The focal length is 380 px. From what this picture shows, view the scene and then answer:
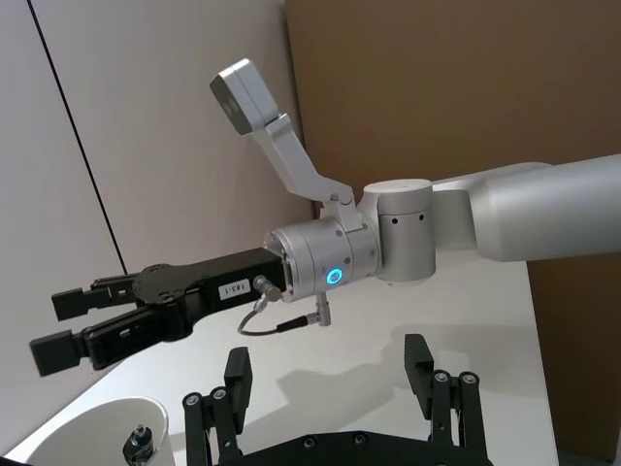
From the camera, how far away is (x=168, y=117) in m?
0.605

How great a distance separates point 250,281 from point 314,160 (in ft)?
2.380

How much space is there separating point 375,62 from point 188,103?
0.403 metres

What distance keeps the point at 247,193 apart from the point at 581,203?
626mm

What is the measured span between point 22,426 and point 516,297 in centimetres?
65.8

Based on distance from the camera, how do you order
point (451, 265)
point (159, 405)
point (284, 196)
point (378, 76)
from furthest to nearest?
point (284, 196)
point (378, 76)
point (451, 265)
point (159, 405)

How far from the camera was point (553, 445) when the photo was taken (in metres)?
0.330

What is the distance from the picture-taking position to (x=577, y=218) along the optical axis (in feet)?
0.913

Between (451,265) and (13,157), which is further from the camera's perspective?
(451,265)

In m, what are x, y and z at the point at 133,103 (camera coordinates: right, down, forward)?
(-0.257, -0.178, 0.546)

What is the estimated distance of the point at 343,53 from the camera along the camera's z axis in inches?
32.58

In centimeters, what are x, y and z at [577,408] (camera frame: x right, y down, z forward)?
(61.4, 41.8, 87.5)

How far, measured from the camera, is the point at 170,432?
0.398m

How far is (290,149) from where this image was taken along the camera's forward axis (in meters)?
0.263

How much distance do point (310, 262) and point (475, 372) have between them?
0.923 feet

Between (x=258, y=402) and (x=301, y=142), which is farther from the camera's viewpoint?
(x=301, y=142)

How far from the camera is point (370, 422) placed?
1.244 ft

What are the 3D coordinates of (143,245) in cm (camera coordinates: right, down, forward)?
(-25.4, 2.7, 57.0)

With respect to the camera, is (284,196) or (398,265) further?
(284,196)

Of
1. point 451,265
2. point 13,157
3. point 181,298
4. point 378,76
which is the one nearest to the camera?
point 181,298

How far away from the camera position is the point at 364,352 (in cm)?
48.6

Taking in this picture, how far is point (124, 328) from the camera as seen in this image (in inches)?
7.97

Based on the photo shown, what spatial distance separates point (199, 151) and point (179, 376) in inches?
14.68
